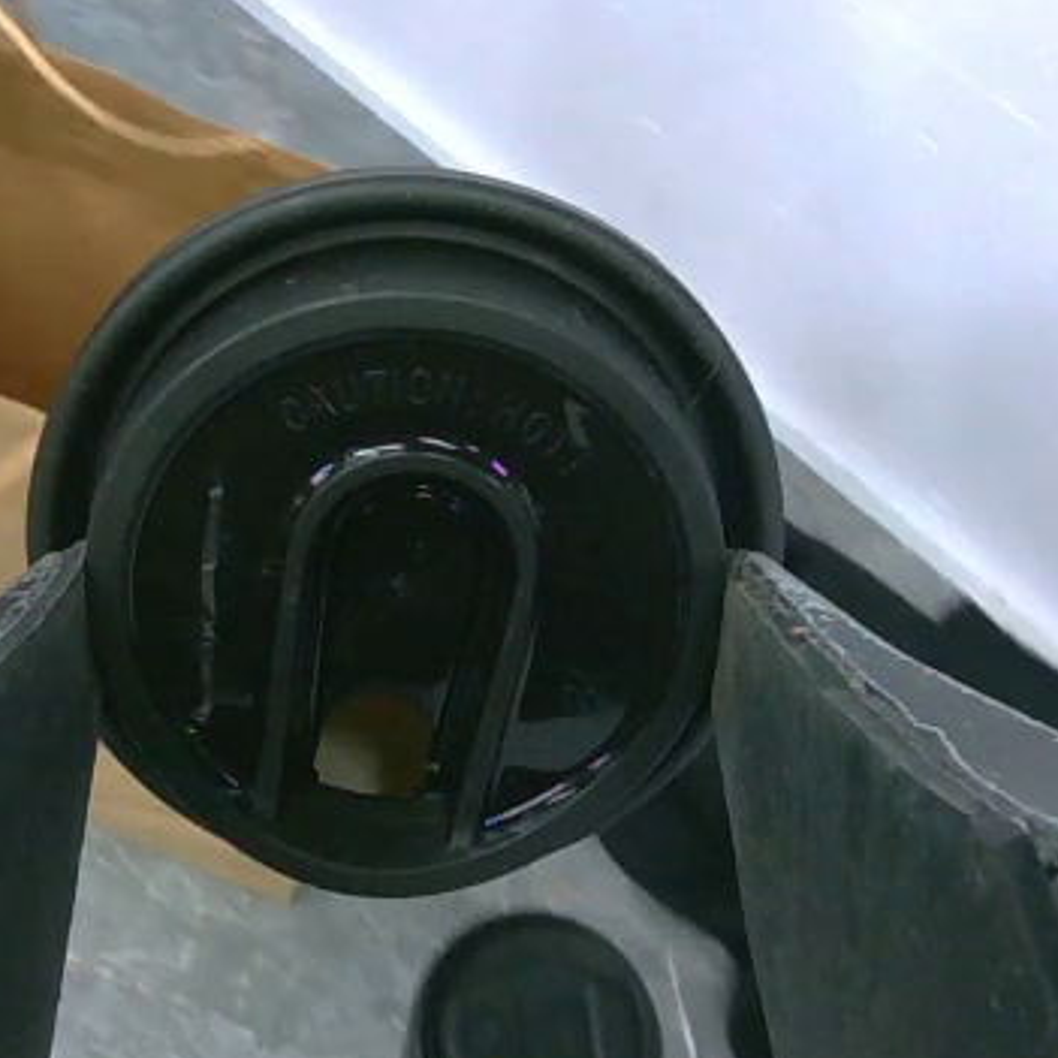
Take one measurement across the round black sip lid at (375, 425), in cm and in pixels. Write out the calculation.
True span ≈ 8.0 cm
Endpoints: (285, 190), (540, 854)
Span in pixels = √((540 - 285)² + (854 - 190)²) = 711 px
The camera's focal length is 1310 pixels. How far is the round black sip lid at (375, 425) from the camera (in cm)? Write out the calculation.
Depth = focal length · true span / span in pixels = 1310 · 8.0 / 711 = 14.7 cm
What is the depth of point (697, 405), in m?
0.147
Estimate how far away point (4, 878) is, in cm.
10.4
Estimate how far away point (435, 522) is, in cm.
14.4
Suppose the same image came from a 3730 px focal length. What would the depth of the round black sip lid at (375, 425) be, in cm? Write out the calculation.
Depth = focal length · true span / span in pixels = 3730 · 8.0 / 711 = 42.0 cm
